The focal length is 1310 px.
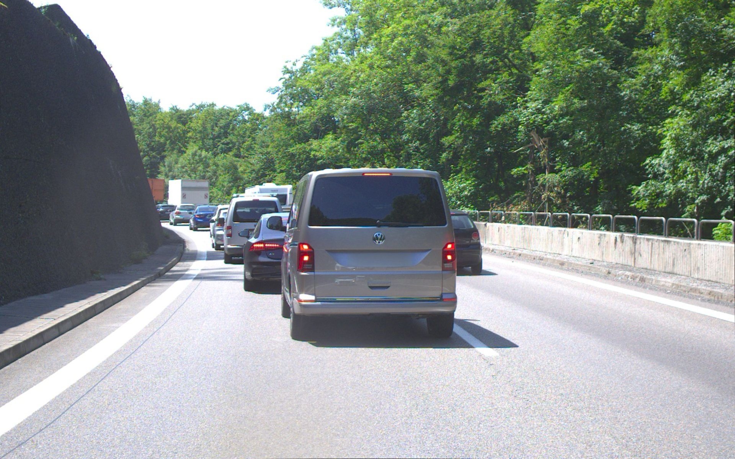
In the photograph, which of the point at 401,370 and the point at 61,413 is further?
the point at 401,370

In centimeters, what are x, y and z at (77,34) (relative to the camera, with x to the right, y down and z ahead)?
(-716, -471, 3265)

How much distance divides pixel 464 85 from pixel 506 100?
3.15m

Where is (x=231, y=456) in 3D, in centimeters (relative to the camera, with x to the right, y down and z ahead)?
(-82, 140, 800)

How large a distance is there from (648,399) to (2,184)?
10922mm

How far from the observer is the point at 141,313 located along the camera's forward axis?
735 inches

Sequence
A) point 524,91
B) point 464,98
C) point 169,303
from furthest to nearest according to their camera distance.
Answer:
point 464,98
point 524,91
point 169,303

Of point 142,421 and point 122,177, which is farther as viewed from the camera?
point 122,177

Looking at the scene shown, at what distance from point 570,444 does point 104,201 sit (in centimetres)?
2062

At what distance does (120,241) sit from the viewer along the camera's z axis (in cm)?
2887

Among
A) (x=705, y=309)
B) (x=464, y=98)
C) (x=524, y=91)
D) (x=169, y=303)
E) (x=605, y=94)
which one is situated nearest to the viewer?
(x=705, y=309)

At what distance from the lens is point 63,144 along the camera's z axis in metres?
24.6

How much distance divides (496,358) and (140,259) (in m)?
19.2

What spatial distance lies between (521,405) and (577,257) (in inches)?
887

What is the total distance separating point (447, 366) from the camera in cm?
1266

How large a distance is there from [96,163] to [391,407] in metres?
19.4

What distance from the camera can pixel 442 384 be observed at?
1135 cm

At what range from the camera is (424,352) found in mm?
13779

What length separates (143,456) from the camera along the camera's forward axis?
7953 mm

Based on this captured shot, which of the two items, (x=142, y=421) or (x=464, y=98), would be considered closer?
(x=142, y=421)

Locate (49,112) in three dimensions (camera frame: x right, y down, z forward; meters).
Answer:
(-5.75, -2.03, 23.91)

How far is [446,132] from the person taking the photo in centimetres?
7878

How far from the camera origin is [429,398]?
10.5 metres
